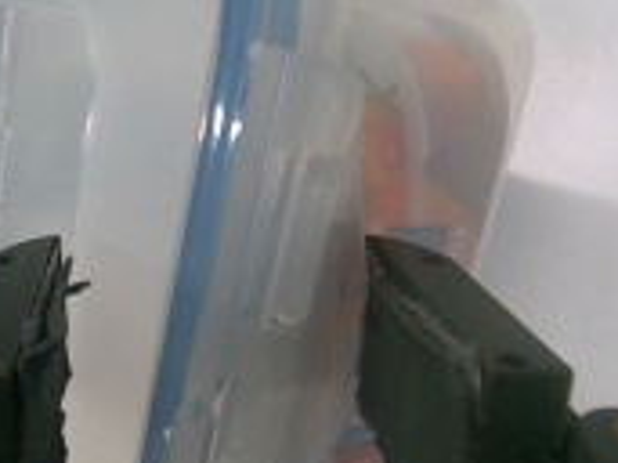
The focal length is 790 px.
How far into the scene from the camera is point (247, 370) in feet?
0.293

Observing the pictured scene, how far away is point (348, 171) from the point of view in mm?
95

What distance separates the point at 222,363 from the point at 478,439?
28 millimetres

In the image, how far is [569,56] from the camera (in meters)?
0.175

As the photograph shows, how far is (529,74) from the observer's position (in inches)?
6.88

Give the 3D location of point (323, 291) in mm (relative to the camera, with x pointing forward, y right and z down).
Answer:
(97, 1, 7)

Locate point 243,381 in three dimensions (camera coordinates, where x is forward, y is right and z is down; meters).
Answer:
(0.089, -0.008, 0.017)

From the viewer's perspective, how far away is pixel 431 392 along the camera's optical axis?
81mm

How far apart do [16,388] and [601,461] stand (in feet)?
0.161

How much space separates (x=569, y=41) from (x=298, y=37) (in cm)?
10.8

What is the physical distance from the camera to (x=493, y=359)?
75 millimetres

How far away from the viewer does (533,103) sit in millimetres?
174

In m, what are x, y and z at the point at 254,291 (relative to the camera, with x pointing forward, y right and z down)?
(0.087, -0.006, 0.007)

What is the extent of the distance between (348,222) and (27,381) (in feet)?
0.146

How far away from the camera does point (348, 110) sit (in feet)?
0.303

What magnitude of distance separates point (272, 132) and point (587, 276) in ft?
0.297

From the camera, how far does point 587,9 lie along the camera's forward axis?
0.177 metres
